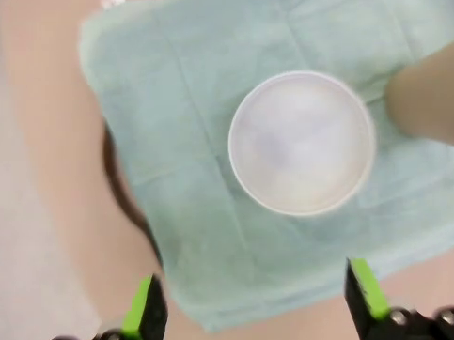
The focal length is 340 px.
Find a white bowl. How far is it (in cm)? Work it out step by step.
Location: (303, 145)
Opposite edges: (302, 70), (302, 215)
Apparent span = 215 - 70 = 145 px
Actual span ~ 13.4 cm
Depth = focal length * actual span / apparent span = 340 * 13.4 / 145 = 31.4 cm
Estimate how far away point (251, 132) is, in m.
0.312
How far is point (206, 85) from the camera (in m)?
0.316
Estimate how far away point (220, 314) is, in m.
0.348
